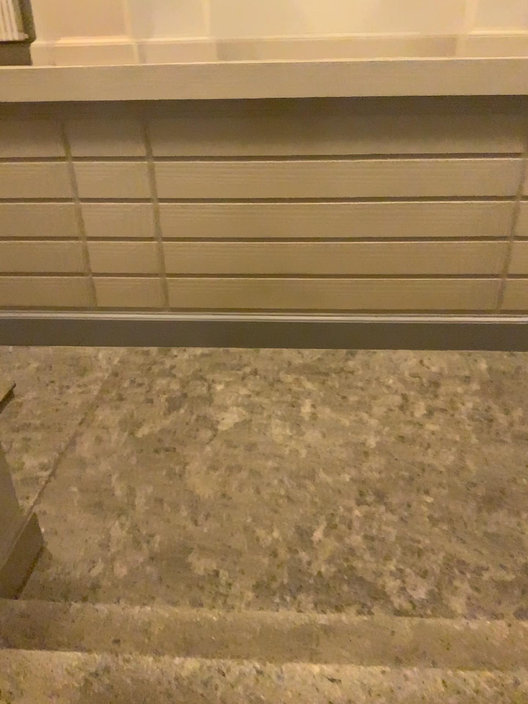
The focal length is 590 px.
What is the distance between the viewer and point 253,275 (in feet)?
15.5

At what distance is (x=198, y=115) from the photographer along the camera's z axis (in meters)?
4.17

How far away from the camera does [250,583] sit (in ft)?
9.06

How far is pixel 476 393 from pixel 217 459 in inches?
78.0

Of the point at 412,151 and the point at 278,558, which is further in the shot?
the point at 412,151

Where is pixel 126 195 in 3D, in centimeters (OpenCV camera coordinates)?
(-104, -114, 447)

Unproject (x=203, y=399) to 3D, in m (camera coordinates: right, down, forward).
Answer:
(-0.43, 0.40, 4.28)

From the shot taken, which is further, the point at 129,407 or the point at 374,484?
the point at 129,407

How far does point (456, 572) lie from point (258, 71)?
3.33 metres

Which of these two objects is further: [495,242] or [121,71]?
[495,242]

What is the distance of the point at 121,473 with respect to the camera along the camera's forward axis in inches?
140

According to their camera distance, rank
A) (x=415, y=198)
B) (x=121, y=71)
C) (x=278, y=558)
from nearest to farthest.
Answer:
1. (x=278, y=558)
2. (x=121, y=71)
3. (x=415, y=198)

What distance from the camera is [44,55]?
4.05 meters

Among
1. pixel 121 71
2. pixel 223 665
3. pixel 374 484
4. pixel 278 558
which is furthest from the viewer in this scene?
pixel 121 71

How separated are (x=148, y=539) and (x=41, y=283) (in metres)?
2.65

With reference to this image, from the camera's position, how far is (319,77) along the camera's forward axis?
3941 millimetres

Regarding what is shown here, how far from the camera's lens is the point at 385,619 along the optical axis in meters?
2.50

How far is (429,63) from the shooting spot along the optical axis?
157 inches

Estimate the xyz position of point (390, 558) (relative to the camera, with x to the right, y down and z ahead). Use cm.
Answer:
(64, 107, 294)

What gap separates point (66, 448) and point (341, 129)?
2.89 meters

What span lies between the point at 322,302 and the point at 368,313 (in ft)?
1.30

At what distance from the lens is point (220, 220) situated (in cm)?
453

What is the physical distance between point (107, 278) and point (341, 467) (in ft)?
8.19
